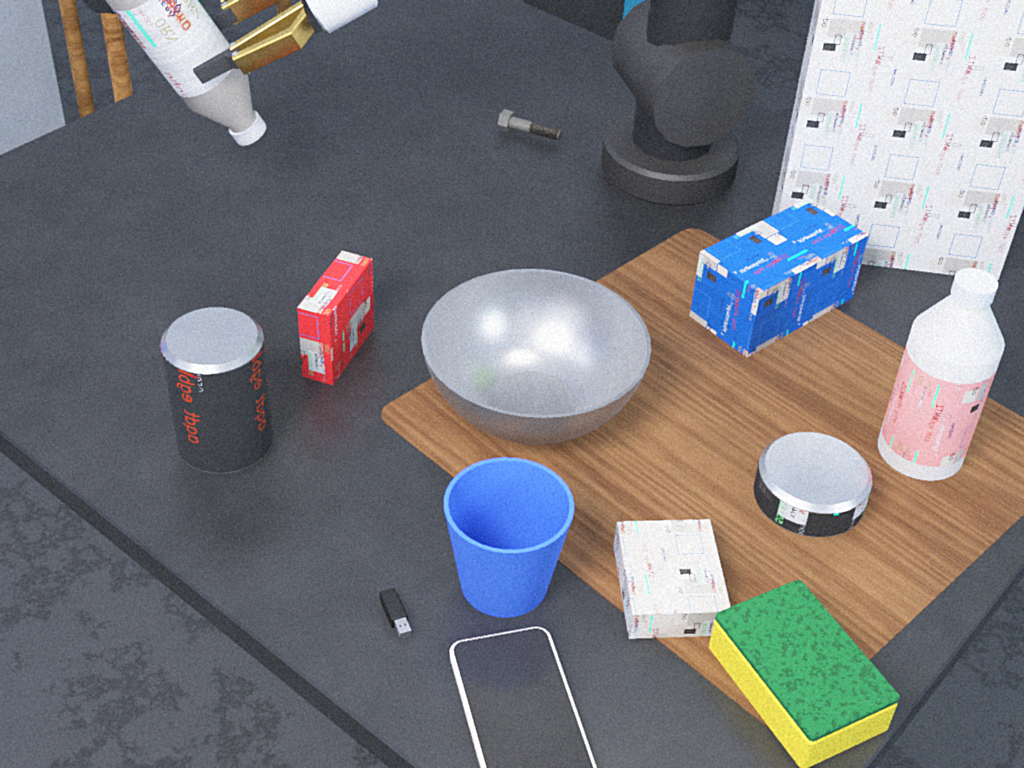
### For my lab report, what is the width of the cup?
~3.3 inches

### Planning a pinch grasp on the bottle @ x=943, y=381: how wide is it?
~2.6 inches

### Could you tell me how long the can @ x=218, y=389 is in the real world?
~4.9 inches

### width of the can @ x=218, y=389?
~2.8 inches

